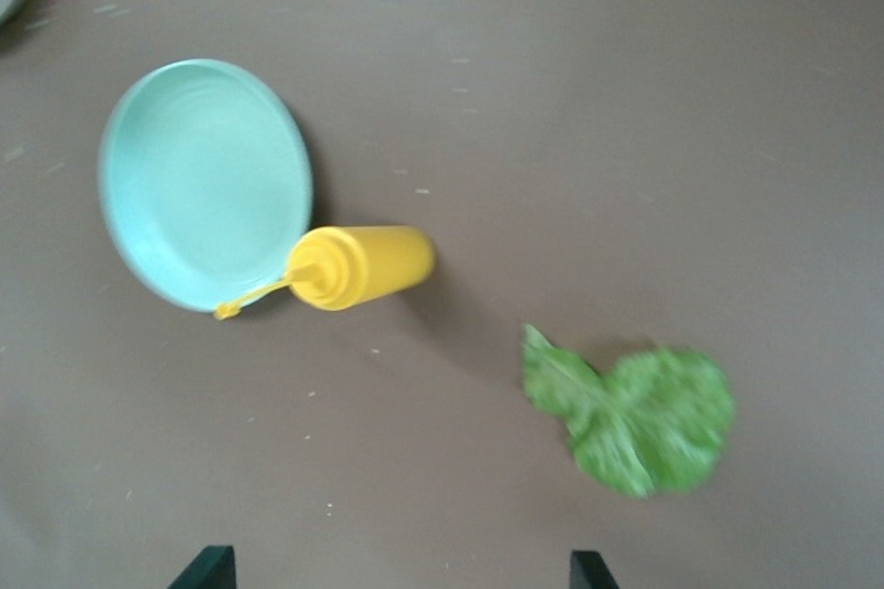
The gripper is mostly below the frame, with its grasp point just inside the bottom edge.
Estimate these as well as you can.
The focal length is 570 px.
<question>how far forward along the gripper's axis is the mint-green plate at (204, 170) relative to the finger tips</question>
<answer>344 mm</answer>
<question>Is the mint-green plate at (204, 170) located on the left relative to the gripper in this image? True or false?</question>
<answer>True</answer>
